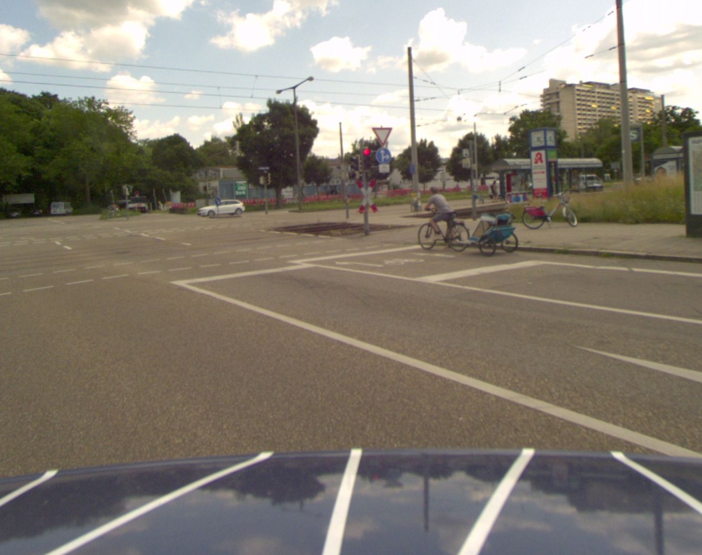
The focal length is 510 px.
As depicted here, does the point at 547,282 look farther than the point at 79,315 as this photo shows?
Yes

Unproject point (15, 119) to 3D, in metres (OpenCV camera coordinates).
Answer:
(-46.81, -22.06, 68.83)

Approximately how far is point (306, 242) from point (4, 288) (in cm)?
919

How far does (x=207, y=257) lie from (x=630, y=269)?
36.6 feet

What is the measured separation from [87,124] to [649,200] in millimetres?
74438

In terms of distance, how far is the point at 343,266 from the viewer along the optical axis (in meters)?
12.1

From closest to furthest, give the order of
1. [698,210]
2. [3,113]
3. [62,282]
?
[698,210]
[62,282]
[3,113]

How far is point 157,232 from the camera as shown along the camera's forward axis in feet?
87.6

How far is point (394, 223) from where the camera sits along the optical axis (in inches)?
1080

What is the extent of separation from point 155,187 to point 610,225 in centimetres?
6901

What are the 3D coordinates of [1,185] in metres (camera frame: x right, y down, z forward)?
(-47.36, -12.61, 68.22)

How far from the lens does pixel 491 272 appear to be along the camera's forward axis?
10077 millimetres

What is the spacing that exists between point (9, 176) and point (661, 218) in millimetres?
74021

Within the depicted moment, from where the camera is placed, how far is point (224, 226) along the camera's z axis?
28.7m

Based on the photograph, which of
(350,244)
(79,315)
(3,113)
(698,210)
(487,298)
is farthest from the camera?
(3,113)

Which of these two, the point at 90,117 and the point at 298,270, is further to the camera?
the point at 90,117

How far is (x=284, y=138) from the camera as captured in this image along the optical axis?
5118cm

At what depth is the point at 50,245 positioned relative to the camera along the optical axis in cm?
2251

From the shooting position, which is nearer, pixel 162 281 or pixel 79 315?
pixel 79 315

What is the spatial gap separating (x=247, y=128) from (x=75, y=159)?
31.6m

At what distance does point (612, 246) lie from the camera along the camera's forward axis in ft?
39.4

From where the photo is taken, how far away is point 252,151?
173 feet

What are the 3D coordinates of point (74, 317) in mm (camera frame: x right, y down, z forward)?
(-4188, 560, 7941)
